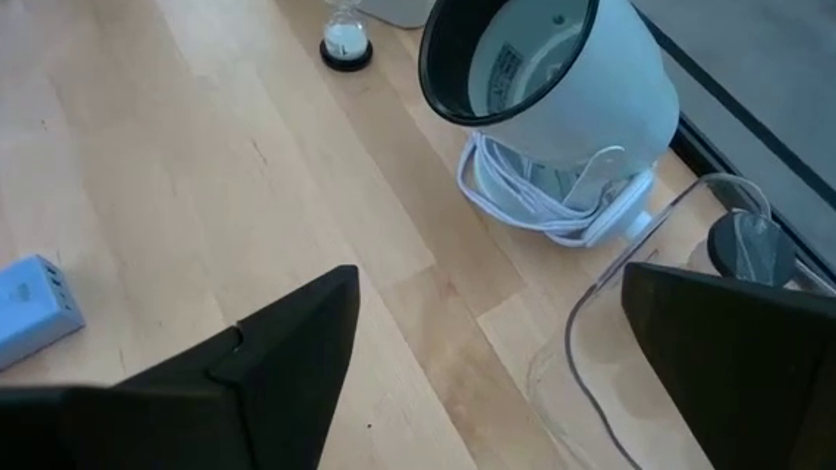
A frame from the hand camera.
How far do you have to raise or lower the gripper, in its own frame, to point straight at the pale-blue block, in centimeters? down: 9.2
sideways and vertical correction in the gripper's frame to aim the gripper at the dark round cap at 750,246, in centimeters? right: 15.2, down: 5.6
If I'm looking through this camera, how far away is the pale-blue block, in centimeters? 26.4
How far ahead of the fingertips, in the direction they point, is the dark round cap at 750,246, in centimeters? 14.0
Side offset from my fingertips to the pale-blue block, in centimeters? left: 24.4
